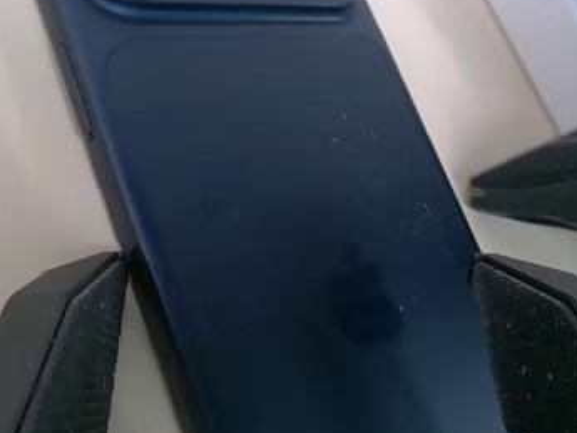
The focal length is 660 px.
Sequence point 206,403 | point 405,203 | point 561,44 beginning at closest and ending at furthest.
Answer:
point 206,403 → point 405,203 → point 561,44

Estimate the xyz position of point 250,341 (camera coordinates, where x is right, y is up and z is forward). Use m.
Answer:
(-0.006, -0.019, 0.101)

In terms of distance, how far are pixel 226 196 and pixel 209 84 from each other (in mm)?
22

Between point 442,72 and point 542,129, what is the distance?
0.146ft

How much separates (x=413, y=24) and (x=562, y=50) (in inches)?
2.07

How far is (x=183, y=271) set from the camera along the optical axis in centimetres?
9.9

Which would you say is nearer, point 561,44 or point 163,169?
point 163,169

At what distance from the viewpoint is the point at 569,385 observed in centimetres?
7.6

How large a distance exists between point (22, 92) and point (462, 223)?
0.090 meters

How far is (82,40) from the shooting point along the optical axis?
105 millimetres

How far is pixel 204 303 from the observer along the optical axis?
99 mm

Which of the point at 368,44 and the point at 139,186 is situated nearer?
the point at 139,186

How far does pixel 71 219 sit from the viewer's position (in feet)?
0.328

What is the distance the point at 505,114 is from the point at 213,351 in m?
0.127

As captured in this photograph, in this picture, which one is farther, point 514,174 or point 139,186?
point 514,174

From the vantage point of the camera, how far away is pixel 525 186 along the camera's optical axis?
157mm

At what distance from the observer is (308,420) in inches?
4.04

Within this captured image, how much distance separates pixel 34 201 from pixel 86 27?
3.0 centimetres

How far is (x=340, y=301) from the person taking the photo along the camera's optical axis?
115 millimetres

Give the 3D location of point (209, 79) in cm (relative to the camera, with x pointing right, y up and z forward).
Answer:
(-1.4, 2.5, 11.8)

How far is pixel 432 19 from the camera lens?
0.182 meters

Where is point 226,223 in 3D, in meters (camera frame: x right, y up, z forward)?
(-0.010, -0.001, 0.108)

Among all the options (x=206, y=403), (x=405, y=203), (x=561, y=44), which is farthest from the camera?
(x=561, y=44)
